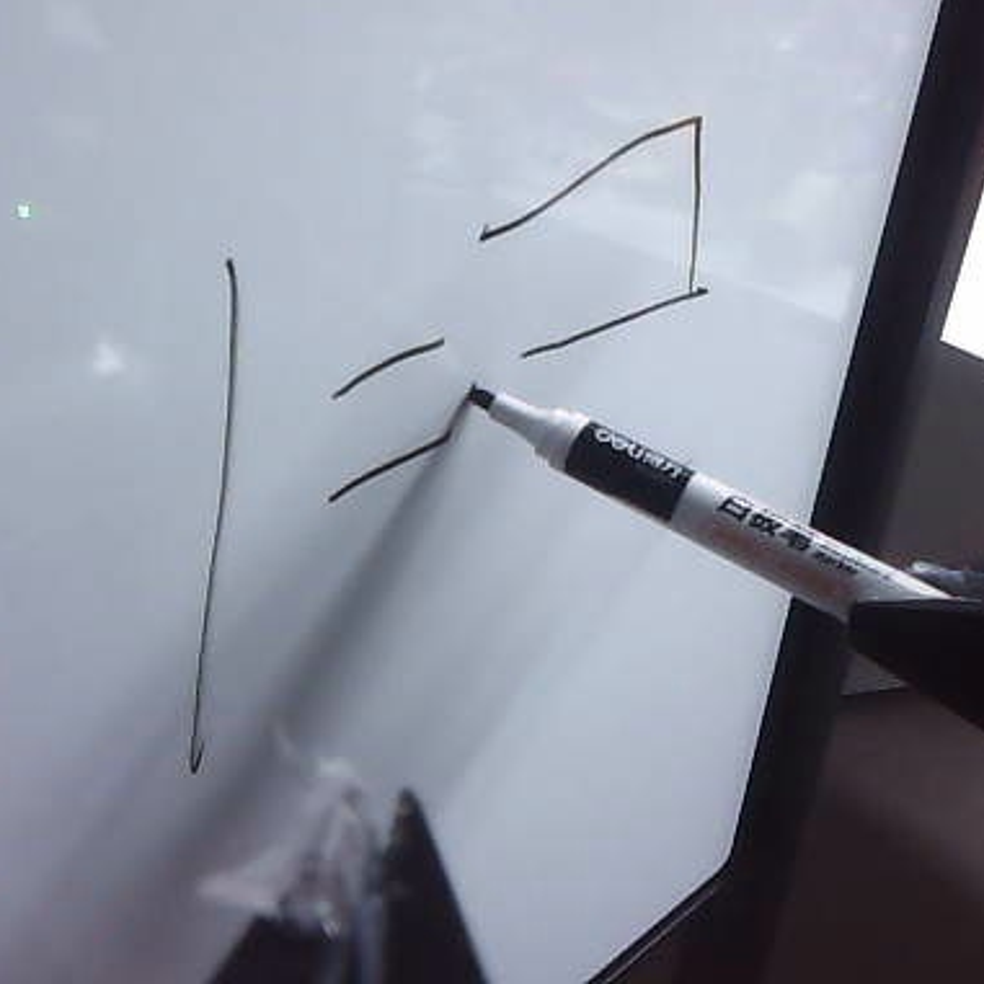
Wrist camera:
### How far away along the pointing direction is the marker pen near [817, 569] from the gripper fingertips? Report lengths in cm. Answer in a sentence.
The along-axis distance from the fingertips to the marker pen near [817, 569] works out to 13.7 cm.

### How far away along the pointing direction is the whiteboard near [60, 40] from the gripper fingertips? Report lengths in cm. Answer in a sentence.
The along-axis distance from the fingertips to the whiteboard near [60, 40] works out to 12.7 cm.

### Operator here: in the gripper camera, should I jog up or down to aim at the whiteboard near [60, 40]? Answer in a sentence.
To point straight at the whiteboard near [60, 40], the robot's hand shifts in its camera picture up.

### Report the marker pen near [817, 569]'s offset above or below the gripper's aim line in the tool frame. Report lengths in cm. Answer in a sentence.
For the arm to point straight at the marker pen near [817, 569], its up/down shift in the gripper's own frame is 8.2 cm down.

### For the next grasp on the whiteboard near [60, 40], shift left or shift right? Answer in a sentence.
To reach the whiteboard near [60, 40], the hand has to go left.

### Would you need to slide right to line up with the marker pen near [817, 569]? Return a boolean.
true

